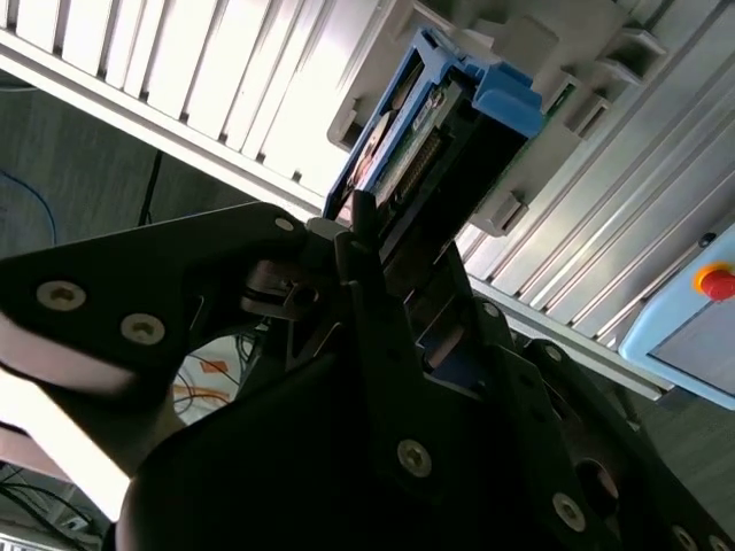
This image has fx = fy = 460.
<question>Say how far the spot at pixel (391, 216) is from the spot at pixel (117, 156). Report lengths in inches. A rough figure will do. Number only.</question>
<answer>56</answer>
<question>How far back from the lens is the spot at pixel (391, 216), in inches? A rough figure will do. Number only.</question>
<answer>6</answer>
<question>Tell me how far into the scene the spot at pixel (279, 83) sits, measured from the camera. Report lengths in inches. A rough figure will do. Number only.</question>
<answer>16</answer>
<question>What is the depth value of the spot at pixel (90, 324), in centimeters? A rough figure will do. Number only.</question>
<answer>7</answer>
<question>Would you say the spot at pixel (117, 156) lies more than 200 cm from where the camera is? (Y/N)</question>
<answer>N</answer>
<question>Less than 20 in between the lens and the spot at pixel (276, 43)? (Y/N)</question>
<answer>Y</answer>
